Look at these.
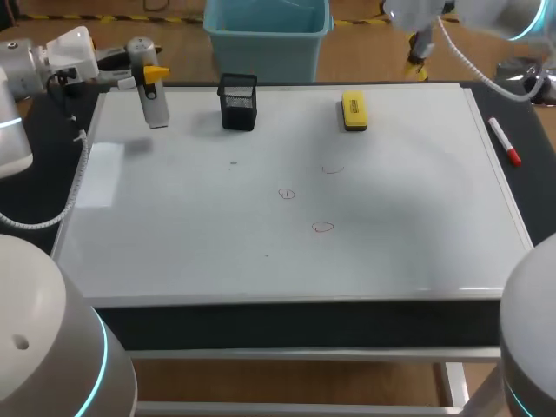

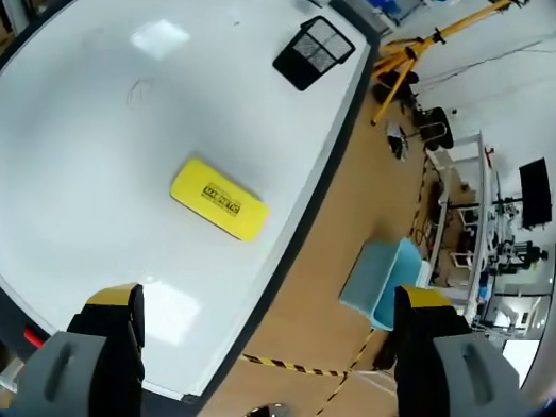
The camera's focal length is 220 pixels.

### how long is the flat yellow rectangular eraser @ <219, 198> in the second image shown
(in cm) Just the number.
11.1

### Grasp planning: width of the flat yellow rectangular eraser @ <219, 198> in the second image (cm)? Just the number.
5.1

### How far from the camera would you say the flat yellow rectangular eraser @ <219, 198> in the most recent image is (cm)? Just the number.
23.9

